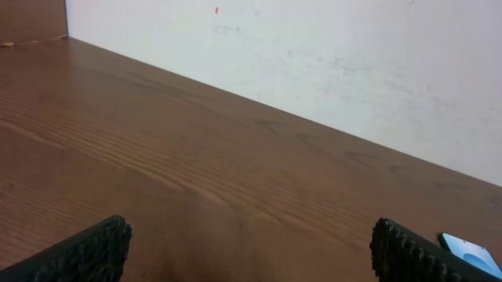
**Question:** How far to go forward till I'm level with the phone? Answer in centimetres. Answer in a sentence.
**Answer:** It's 18.9 centimeters.

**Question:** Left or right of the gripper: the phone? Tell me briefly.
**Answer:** Right, that's it.

